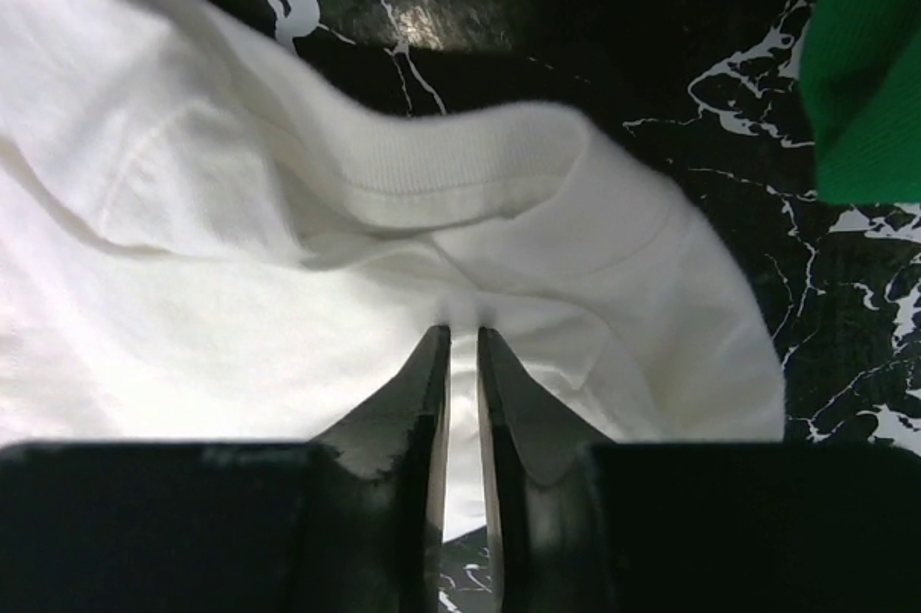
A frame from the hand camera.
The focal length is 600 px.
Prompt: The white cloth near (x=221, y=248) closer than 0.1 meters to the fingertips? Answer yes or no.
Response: yes

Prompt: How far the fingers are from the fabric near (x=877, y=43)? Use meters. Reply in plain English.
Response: Close to 0.103 meters.

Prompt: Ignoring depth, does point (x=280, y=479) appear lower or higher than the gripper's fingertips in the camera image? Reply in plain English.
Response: In the camera image, point (x=280, y=479) appears lower than the gripper's fingertips.

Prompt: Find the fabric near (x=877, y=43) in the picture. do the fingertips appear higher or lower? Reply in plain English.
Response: In the picture, the fingertips appear lower than the fabric near (x=877, y=43).

